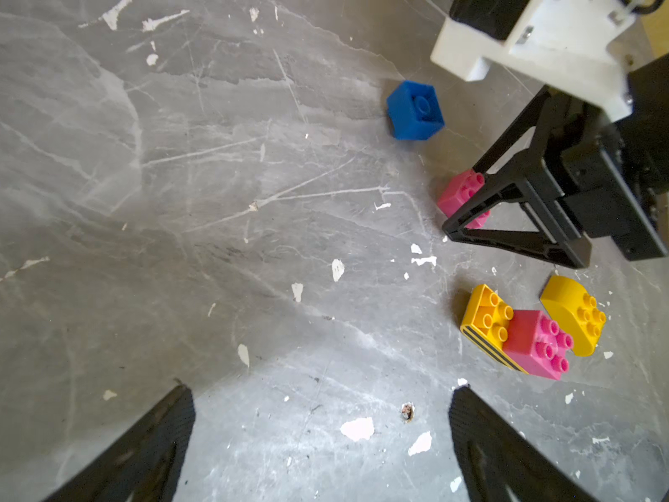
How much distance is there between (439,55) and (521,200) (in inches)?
3.26

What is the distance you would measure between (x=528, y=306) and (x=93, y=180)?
12.49 inches

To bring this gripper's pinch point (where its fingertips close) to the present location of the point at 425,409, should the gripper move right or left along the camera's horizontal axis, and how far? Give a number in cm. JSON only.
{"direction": "right", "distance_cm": 6.5}

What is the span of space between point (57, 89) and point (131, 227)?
72 millimetres

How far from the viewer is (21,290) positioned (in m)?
0.112

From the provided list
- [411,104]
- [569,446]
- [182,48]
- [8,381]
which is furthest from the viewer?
[569,446]

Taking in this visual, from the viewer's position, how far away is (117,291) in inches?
4.98

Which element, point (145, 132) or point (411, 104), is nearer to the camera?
point (145, 132)

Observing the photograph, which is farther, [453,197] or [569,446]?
[569,446]

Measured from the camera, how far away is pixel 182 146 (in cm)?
14.9

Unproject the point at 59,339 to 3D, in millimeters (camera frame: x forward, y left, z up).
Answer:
(115, 120, -36)

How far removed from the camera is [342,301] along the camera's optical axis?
177 millimetres

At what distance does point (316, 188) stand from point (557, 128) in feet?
0.430

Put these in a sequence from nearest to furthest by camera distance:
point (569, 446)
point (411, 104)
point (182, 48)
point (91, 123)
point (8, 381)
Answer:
point (8, 381)
point (91, 123)
point (182, 48)
point (411, 104)
point (569, 446)

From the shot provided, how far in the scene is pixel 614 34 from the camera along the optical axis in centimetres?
12.8

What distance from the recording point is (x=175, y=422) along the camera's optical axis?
8.4 centimetres

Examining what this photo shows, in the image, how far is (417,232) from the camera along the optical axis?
0.694 feet

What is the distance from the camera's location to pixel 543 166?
0.139m

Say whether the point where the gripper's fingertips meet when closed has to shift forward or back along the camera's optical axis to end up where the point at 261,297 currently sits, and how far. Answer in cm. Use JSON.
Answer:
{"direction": "forward", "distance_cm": 5.9}

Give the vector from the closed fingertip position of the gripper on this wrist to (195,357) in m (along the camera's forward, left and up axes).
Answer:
(0.041, 0.064, -0.002)

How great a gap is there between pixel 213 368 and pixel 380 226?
0.429ft

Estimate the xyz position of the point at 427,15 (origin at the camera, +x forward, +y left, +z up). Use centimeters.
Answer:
(25.5, -8.3, 20.1)

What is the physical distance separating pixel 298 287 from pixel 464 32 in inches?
5.76

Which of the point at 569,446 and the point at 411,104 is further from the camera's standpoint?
the point at 569,446

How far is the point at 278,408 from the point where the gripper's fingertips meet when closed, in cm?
6.8

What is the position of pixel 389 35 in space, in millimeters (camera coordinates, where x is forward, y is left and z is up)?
(231, -44, 167)

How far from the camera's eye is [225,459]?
0.450 feet
